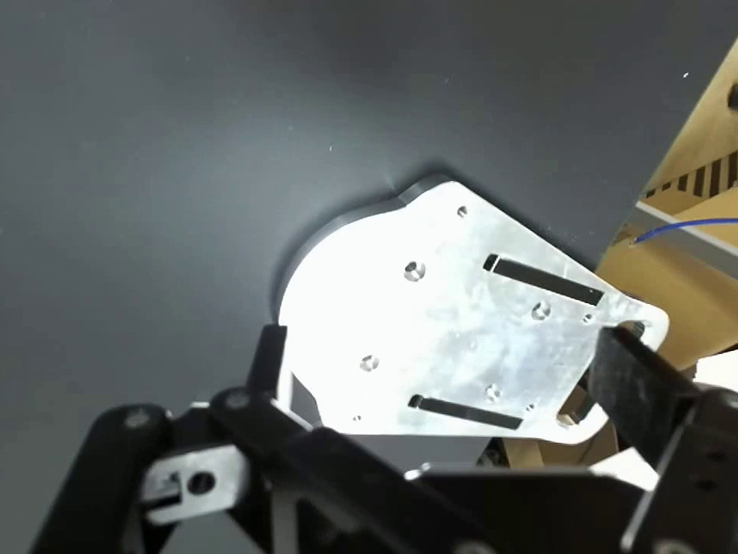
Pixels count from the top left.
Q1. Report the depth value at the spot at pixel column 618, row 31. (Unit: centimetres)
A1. Approximately 33.6 cm.

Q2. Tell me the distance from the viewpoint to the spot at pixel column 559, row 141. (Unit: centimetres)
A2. Approximately 35.8 cm.

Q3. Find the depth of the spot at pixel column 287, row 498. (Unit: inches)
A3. Approximately 3.6 in.

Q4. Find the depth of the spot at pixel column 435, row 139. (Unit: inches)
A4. Approximately 13.2 in.

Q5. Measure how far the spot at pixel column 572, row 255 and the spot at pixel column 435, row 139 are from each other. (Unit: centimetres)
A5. Approximately 13.7 cm.

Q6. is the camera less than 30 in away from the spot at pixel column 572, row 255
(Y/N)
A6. Y.

